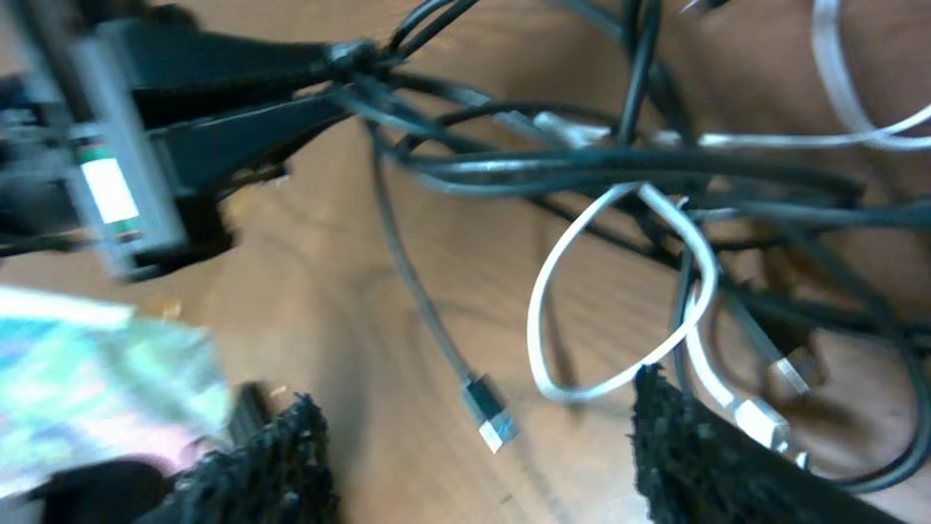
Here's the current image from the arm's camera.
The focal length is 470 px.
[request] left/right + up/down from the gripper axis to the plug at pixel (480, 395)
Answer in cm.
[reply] 1.0 centimeters to the right, 11.0 centimeters down
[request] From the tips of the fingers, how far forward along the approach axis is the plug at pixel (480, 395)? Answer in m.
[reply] 0.141 meters
